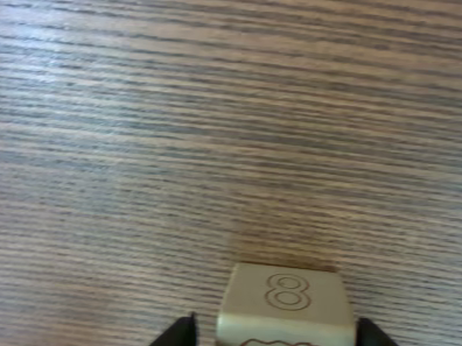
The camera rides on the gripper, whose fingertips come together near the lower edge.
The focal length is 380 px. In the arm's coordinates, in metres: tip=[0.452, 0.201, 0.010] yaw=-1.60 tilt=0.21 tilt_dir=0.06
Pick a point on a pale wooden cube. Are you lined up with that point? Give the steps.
Pale wooden cube: pixel (285, 325)
Where the gripper would land: (274, 336)
Gap right in the image ≈ 0.003 m
Gap up in the image ≈ 0.011 m
Image right, in the arm's axes = (cos(yaw), sin(yaw)) = (cos(-1.60), sin(-1.60)) = (-0.029, -1.000)
Image up, in the arm's axes = (-sin(yaw), cos(yaw)) = (1.000, -0.029)
Move = gap right × image right + gap up × image up = 0.003 × (-0.029, -1.000) + 0.011 × (1.000, -0.029) = (0.011, -0.003) m
New position = tip + move = (0.452, 0.201) + (0.011, -0.003) = (0.463, 0.198) m
Length of the move = √(0.011² + (-0.003)²) = 0.011 m
Lined up (within 0.02 m)? 0.011 < 0.02, so yes
